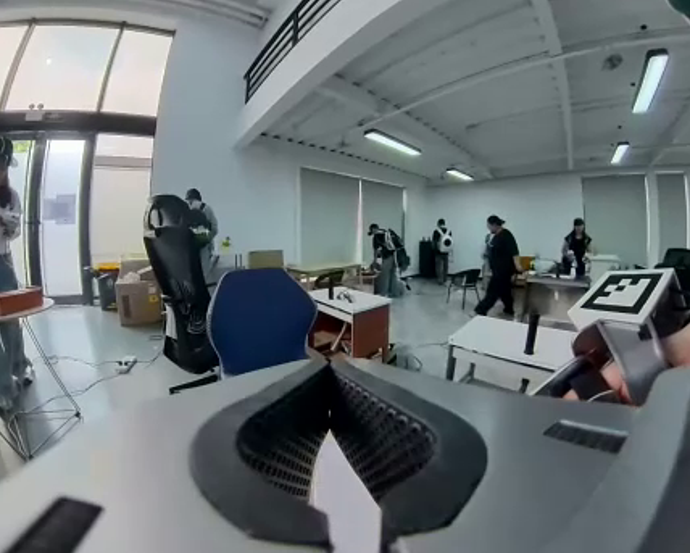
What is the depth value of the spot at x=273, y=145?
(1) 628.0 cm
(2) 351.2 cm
(2)
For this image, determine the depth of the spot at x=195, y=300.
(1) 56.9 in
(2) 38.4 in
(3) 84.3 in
(2)
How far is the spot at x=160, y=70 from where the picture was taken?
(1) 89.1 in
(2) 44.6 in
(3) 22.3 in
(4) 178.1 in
(1)
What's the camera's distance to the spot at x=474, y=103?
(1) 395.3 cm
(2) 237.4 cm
(2)
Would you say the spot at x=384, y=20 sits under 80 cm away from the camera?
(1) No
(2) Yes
(1)
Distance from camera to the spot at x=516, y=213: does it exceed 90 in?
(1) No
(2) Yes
(2)
